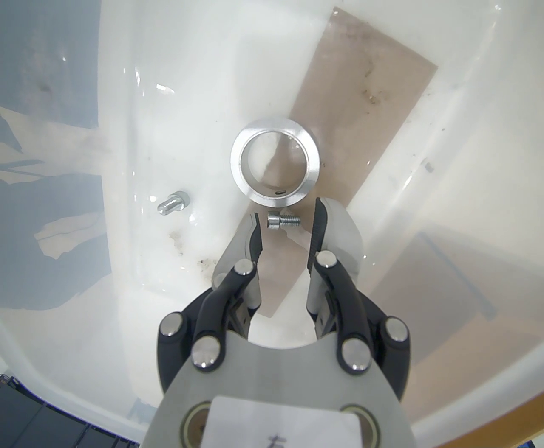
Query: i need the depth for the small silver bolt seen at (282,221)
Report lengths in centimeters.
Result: 13.4
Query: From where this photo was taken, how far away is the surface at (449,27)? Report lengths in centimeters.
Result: 8.8
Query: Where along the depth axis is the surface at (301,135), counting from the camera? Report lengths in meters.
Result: 0.112
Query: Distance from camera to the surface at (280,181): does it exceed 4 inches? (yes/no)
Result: Yes
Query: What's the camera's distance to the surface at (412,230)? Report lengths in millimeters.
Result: 141
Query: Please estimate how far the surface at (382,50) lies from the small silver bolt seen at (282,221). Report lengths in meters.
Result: 0.104
